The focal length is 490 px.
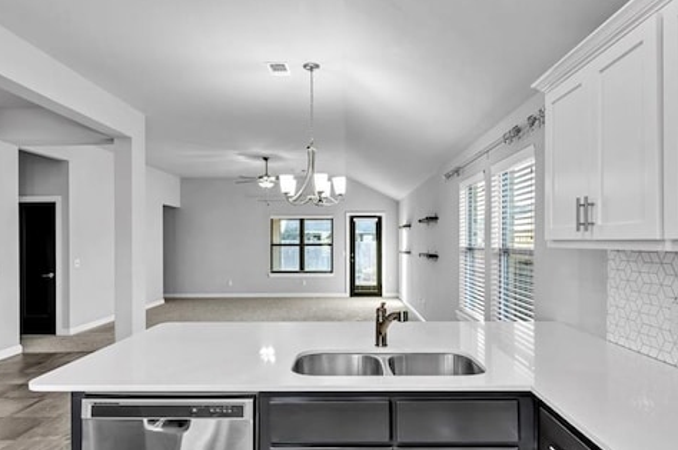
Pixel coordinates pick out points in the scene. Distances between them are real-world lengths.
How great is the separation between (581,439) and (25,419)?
421 centimetres

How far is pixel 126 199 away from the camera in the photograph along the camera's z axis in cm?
522

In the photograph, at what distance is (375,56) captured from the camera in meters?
3.76

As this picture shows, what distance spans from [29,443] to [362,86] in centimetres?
385

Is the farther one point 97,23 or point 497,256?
point 497,256

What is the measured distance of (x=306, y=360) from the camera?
7.32 feet

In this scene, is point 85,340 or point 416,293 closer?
point 85,340

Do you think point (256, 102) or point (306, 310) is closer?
point (256, 102)

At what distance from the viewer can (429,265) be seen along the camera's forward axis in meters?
7.68

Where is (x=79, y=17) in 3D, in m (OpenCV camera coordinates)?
(-1.66, -1.33, 3.26)

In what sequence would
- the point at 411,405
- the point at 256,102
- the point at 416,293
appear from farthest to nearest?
the point at 416,293
the point at 256,102
the point at 411,405

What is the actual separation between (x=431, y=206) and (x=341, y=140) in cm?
170

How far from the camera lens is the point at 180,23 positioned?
131 inches

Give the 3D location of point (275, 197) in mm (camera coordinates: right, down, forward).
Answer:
(-1543, -649, 12084)

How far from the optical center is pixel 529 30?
252 centimetres

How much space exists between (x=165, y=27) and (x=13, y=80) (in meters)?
1.18

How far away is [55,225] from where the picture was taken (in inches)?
292

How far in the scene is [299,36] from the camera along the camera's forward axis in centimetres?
357

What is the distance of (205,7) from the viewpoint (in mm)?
3091

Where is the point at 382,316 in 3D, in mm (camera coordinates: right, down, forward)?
(211, 442, 2347)

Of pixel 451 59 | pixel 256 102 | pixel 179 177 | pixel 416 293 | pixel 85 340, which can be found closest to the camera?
pixel 451 59

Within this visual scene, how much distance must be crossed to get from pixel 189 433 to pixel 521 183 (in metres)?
2.87

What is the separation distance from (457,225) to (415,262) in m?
3.71
